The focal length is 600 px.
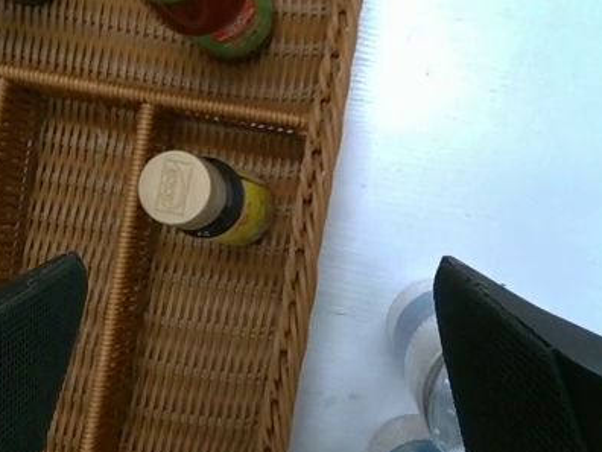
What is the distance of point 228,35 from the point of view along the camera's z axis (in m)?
0.295

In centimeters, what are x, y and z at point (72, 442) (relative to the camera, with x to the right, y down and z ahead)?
(-14.6, 13.8, 37.8)

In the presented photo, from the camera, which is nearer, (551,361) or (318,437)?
(551,361)

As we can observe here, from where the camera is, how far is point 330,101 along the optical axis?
313 millimetres

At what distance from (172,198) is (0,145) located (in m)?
0.171

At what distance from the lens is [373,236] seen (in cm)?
37.4

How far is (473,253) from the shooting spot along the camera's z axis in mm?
372

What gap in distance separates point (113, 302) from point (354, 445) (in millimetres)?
177

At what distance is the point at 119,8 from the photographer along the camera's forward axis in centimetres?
36.6

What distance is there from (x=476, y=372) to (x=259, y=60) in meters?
0.287

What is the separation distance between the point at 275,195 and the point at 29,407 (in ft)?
0.854

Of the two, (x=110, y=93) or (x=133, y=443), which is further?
(x=133, y=443)

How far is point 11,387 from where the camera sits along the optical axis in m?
0.109

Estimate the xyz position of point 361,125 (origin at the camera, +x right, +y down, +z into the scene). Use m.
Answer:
(0.037, -0.063, 0.371)

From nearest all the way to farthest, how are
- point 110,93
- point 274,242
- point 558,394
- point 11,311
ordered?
point 558,394 < point 11,311 < point 110,93 < point 274,242

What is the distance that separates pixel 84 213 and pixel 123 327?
0.082 m

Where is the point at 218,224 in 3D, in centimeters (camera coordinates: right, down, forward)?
(-3.5, -0.1, 25.1)

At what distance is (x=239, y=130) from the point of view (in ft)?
1.206

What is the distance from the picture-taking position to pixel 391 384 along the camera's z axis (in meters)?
0.378

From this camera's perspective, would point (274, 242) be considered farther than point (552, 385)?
Yes

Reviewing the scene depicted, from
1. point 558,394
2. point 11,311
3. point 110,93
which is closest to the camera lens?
point 558,394

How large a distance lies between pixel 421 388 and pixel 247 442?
0.172m

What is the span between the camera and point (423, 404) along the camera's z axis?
235 mm
